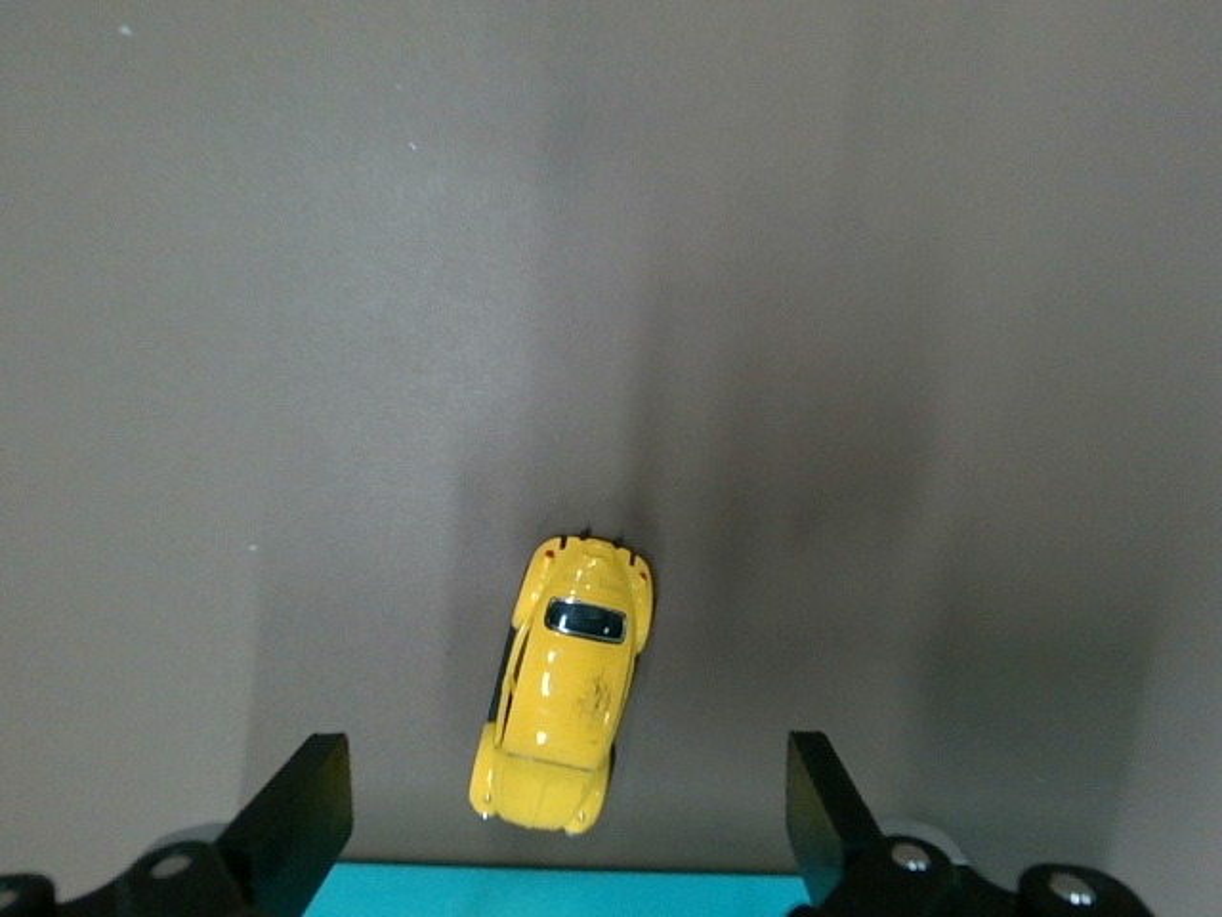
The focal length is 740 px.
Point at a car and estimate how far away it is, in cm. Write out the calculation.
Pixel: (583, 612)
Endpoints: (527, 827), (603, 539)
Apparent size = sqrt((603 - 527)**2 + (827 - 539)**2) = 298 px
True size ~ 10.2 cm
Distance = focal length * true size / apparent size = 740 * 10.2 / 298 = 25.3 cm
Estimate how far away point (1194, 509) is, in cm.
26.8
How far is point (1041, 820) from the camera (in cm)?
28.3
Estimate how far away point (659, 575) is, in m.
0.260
